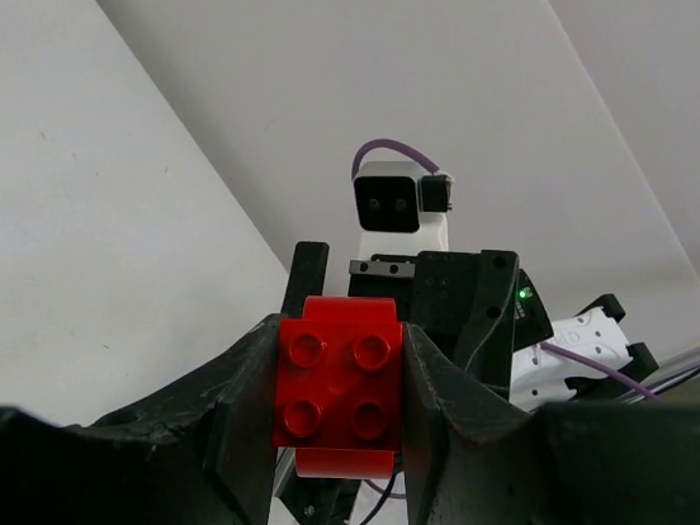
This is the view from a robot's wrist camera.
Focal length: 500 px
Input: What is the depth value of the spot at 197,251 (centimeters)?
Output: The spot at 197,251 sits about 67.6 centimeters away.
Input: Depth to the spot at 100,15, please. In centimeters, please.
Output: Around 78.8 centimeters.
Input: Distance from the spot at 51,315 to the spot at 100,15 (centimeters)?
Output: About 56.3 centimeters apart.
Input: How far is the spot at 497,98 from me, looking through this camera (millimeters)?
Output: The camera is 744 millimeters from the spot at 497,98.
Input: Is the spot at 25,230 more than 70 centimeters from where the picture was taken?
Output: No
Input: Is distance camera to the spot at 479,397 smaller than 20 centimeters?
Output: Yes
